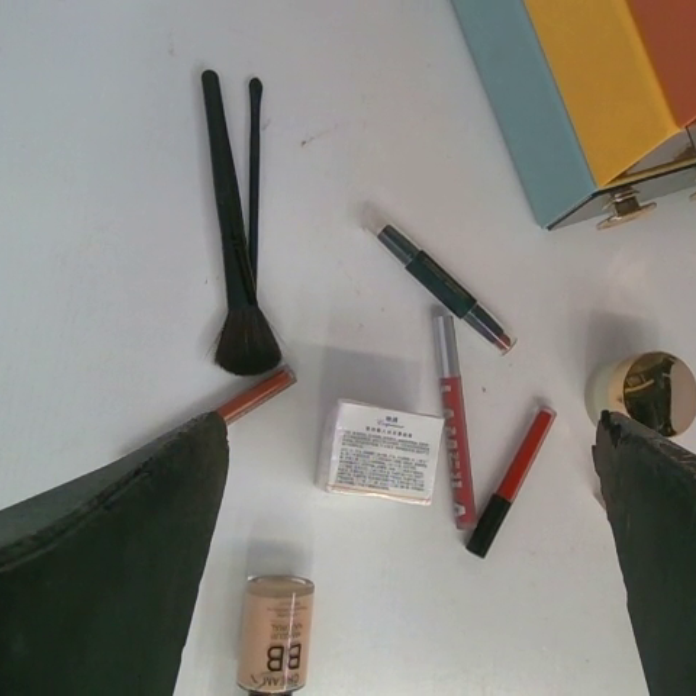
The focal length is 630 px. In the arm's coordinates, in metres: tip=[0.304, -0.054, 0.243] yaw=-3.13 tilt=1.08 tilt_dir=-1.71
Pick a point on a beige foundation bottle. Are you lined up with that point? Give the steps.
Beige foundation bottle: at (274, 648)
Spot straight below the gripper: (318, 449)
Offset right in the image ≈ -0.021 m
Offset up in the image ≈ -0.102 m
Image right, in the arm's axes = (cos(yaw), sin(yaw)) = (cos(-3.13), sin(-3.13)) = (-1.000, -0.012)
Image up, in the arm's axes = (-sin(yaw), cos(yaw)) = (0.012, -1.000)
Move = offset right × image right + offset up × image up = -0.021 × (-1.000, -0.012) + (-0.102) × (0.012, -1.000) = (0.020, 0.102) m
Target = tip + move = (0.304, -0.054) + (0.020, 0.102) = (0.324, 0.048) m
Length of the move = √(0.020² + 0.102²) = 0.104 m
Lined up (within 0.02 m)? 0.104 ≥ 0.02, so no
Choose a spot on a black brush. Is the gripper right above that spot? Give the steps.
Black brush: at (248, 348)
Spot straight below the gripper: (318, 449)
Offset right in the image ≈ -0.039 m
Offset up in the image ≈ 0.056 m
Image right, in the arm's axes = (cos(yaw), sin(yaw)) = (cos(-3.13), sin(-3.13)) = (-1.000, -0.012)
Image up, in the arm's axes = (-sin(yaw), cos(yaw)) = (0.012, -1.000)
Move = offset right × image right + offset up × image up = -0.039 × (-1.000, -0.012) + 0.056 × (0.012, -1.000) = (0.040, -0.056) m
Target = tip + move = (0.304, -0.054) + (0.040, -0.056) = (0.344, -0.110) m
Length of the move = √(0.040² + (-0.056)²) = 0.069 m
Lined up (within 0.02 m)? 0.069 ≥ 0.02, so no
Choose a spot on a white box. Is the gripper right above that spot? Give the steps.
White box: at (380, 441)
Spot straight below the gripper: (318, 449)
Offset right in the image ≈ 0.029 m
Offset up in the image ≈ 0.003 m
Image right, in the arm's axes = (cos(yaw), sin(yaw)) = (cos(-3.13), sin(-3.13)) = (-1.000, -0.012)
Image up, in the arm's axes = (-sin(yaw), cos(yaw)) = (0.012, -1.000)
Move = offset right × image right + offset up × image up = 0.029 × (-1.000, -0.012) + 0.003 × (0.012, -1.000) = (-0.029, -0.003) m
Target = tip + move = (0.304, -0.054) + (-0.029, -0.003) = (0.275, -0.057) m
Length of the move = √((-0.029)² + (-0.003)²) = 0.029 m
Lined up (within 0.02 m)? 0.029 ≥ 0.02, so no
